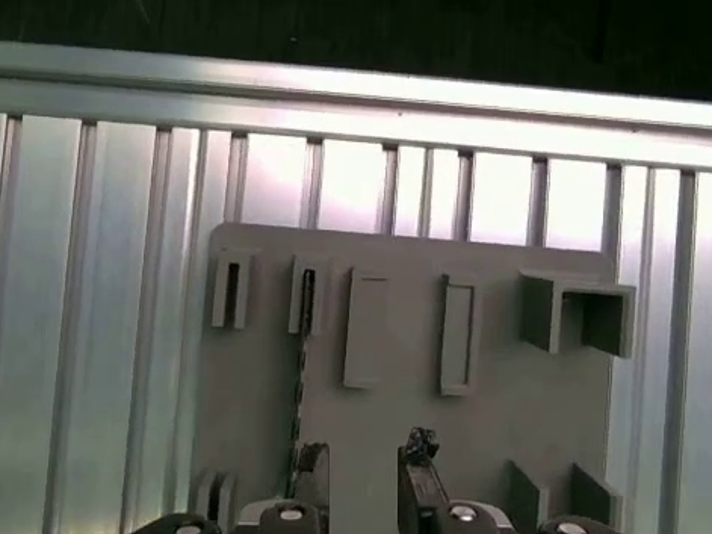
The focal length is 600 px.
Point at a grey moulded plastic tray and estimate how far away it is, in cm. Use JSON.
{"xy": [346, 341], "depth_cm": 29.2}
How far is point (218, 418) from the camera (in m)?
0.300
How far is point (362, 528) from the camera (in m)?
0.299
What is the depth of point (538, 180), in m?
0.316
